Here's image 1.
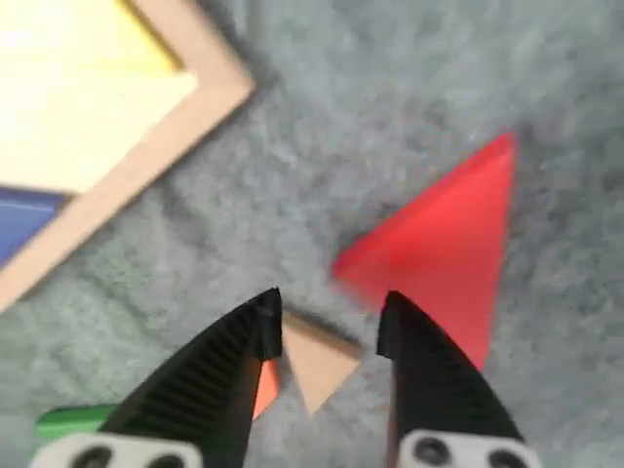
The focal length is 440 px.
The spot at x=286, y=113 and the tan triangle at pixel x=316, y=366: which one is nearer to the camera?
The spot at x=286, y=113

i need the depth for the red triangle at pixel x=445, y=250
About 13.6 cm

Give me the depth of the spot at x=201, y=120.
About 11.7 cm

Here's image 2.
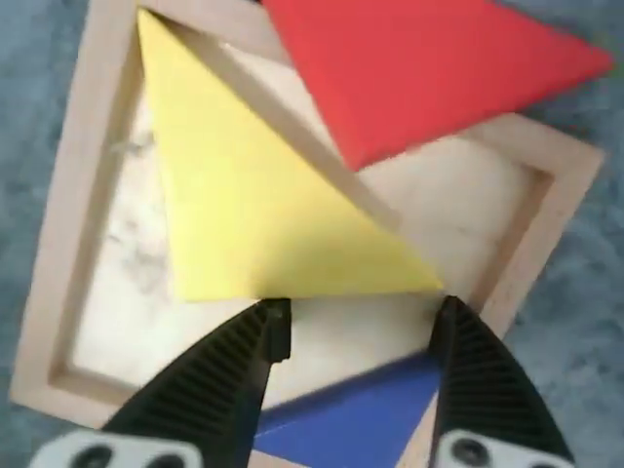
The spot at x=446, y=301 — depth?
About 12.2 cm

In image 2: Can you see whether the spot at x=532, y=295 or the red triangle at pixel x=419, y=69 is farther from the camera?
The spot at x=532, y=295

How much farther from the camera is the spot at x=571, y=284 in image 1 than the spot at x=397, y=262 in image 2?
2.7 cm

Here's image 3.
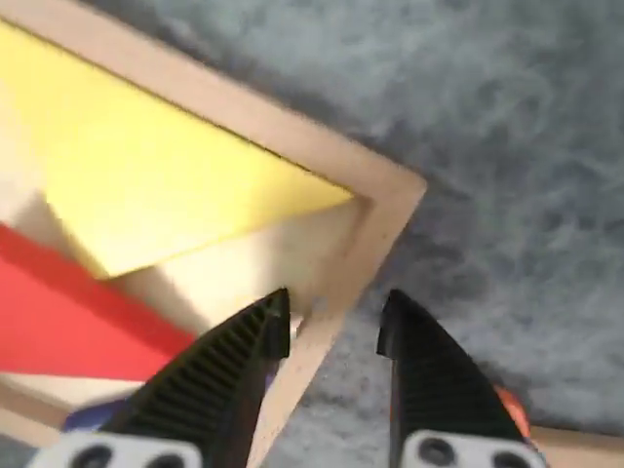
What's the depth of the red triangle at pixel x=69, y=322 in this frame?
About 11.9 cm

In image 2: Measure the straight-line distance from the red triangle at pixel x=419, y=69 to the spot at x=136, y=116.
About 7.1 cm

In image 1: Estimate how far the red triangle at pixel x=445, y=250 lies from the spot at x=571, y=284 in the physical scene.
About 4.8 cm

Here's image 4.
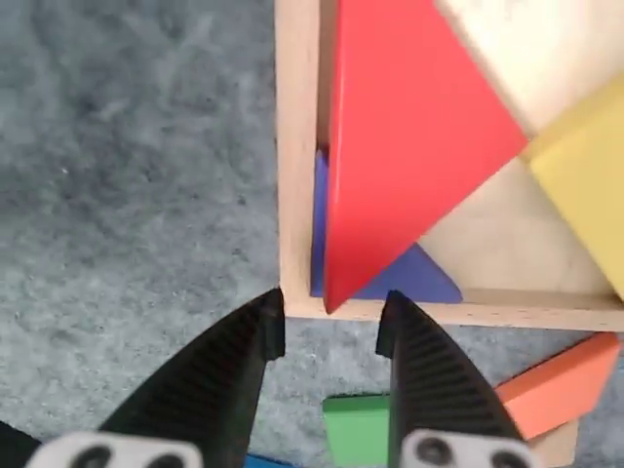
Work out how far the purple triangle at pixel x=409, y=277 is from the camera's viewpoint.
About 13.7 cm

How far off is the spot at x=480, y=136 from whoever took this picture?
About 11.3 cm

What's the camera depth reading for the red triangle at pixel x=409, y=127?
About 10.7 cm

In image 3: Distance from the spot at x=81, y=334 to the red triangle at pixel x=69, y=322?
About 0.5 cm

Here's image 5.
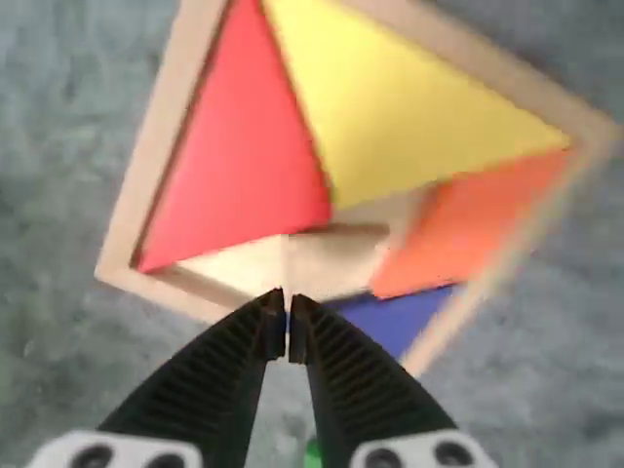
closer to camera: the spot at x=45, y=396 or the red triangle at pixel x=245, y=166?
The red triangle at pixel x=245, y=166

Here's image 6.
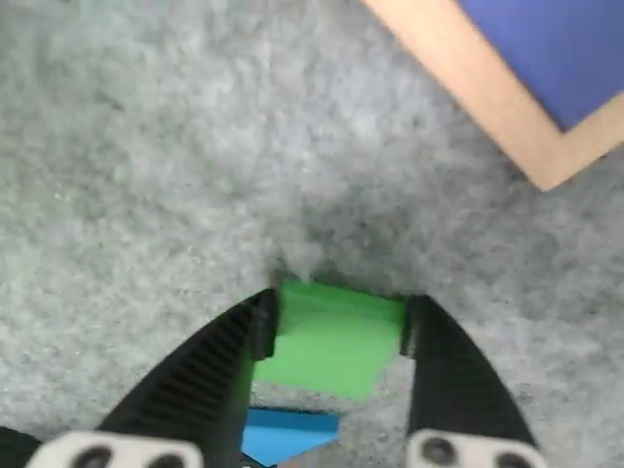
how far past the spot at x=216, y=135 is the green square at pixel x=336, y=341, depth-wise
About 2.8 cm

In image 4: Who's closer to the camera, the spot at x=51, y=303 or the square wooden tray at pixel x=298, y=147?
The square wooden tray at pixel x=298, y=147

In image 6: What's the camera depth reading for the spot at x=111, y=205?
About 10.4 cm

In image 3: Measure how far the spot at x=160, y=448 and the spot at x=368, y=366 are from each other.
About 6.9 cm

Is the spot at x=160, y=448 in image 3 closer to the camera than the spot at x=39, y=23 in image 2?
Yes

